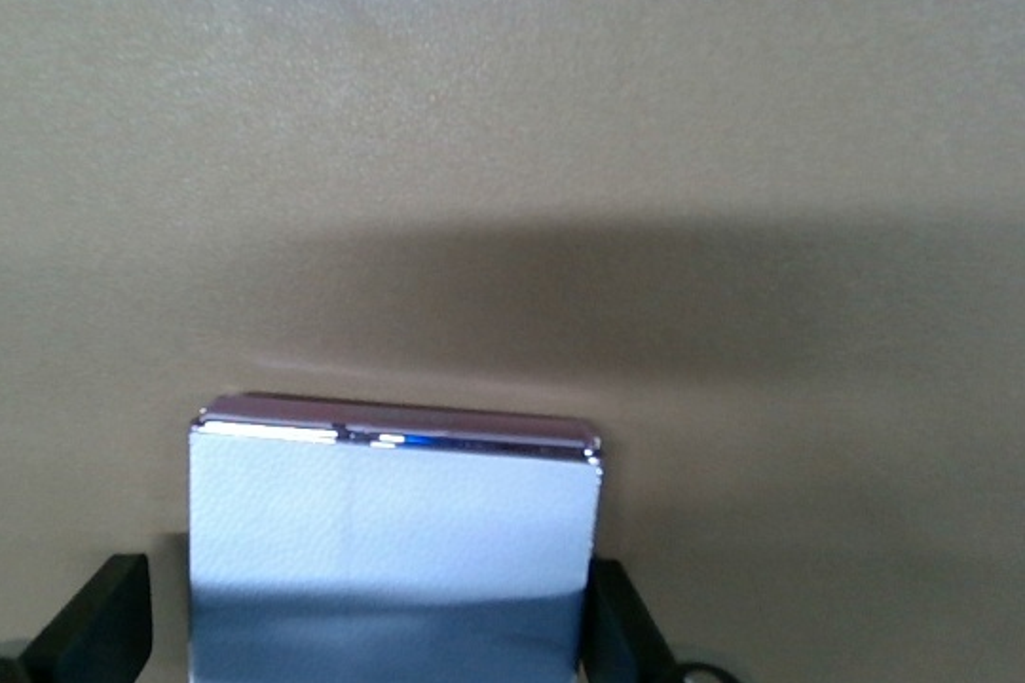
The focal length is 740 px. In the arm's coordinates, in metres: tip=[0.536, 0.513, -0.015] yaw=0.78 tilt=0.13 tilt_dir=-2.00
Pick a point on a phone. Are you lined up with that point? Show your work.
Phone: at (393, 590)
Going straight down, the gripper lands at: (374, 577)
Gap right in the image ≈ 0.009 m
Gap up in the image ≈ 0.015 m
Image right, in the arm's axes = (cos(yaw), sin(yaw)) = (cos(0.78), sin(0.78)) = (0.711, 0.703)
Image up, in the arm's axes = (-sin(yaw), cos(yaw)) = (-0.703, 0.711)
Move = gap right × image right + gap up × image up = 0.009 × (0.711, 0.703) + 0.015 × (-0.703, 0.711) = (-0.004, 0.017) m
Goal = tip + move = (0.536, 0.513) + (-0.004, 0.017) = (0.532, 0.530) m
Length of the move = √((-0.004)² + 0.017²) = 0.017 m
Lined up (within 0.02 m)? 0.017 < 0.02, so yes
